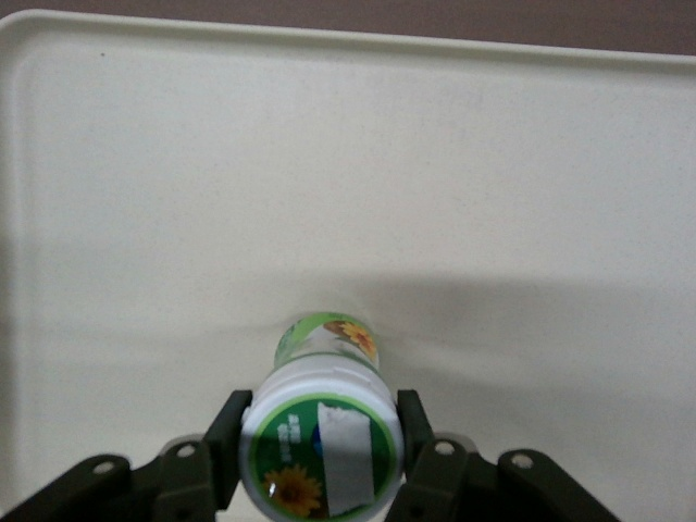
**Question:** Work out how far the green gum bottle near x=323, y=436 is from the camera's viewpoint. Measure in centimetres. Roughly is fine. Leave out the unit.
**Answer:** 13

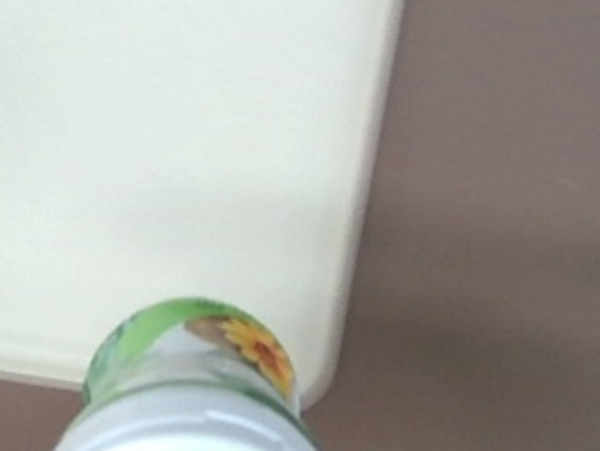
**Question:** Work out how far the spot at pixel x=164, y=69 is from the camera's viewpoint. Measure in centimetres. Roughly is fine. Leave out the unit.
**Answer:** 43

